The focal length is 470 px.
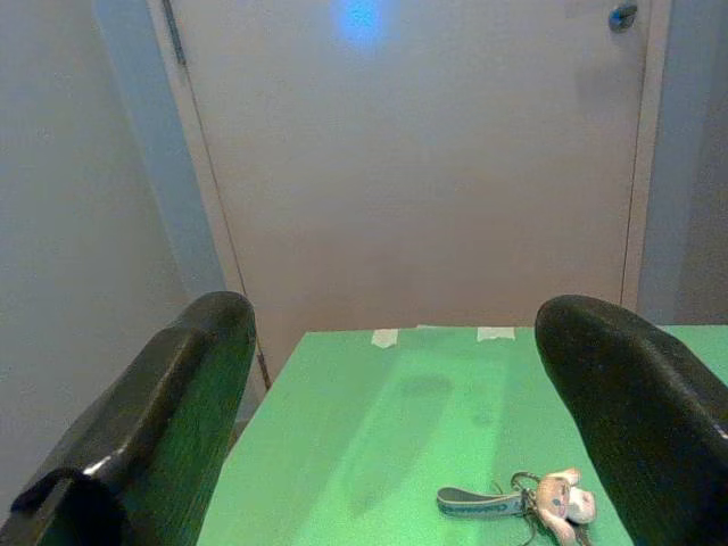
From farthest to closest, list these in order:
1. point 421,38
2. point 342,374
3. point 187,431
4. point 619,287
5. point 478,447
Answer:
point 619,287 → point 421,38 → point 342,374 → point 478,447 → point 187,431

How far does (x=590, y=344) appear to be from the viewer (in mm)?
84

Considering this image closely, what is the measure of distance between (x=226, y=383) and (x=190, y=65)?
95.1 cm

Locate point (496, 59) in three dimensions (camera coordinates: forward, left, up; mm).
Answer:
(869, -242, 408)

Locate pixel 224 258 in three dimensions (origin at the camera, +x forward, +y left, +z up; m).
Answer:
(0.998, 0.307, 0.037)

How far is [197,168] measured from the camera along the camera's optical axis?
0.935 metres

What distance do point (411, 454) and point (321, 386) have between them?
15.0 cm

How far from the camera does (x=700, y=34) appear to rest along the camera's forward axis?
0.864 m

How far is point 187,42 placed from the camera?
2.835 feet

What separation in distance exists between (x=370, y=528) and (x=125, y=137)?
842 millimetres

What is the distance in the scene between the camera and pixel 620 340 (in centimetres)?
7.7

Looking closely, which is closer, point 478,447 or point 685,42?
point 478,447

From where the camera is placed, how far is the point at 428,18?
0.844 meters

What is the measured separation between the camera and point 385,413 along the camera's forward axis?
1.532 ft

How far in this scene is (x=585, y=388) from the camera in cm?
8.6

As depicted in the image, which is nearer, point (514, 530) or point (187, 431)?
point (187, 431)

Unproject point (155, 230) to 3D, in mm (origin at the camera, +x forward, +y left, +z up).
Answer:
(935, 429, 93)

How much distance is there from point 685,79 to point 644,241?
12.90 inches

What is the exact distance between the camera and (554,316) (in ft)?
0.316

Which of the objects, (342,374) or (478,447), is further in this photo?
(342,374)

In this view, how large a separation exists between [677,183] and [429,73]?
0.570 metres

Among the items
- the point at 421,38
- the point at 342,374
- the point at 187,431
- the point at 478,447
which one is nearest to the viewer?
the point at 187,431

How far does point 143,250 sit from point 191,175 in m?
0.178
